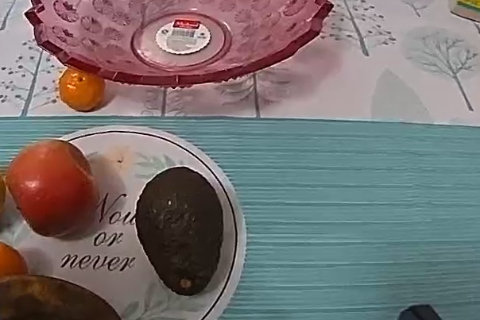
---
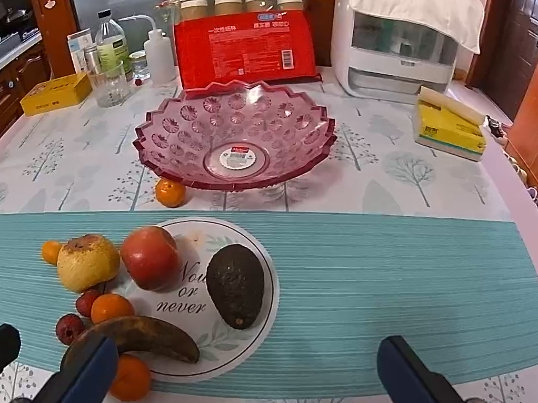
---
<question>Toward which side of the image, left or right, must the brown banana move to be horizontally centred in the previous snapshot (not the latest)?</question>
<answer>right</answer>
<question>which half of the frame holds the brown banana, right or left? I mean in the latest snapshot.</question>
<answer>left</answer>
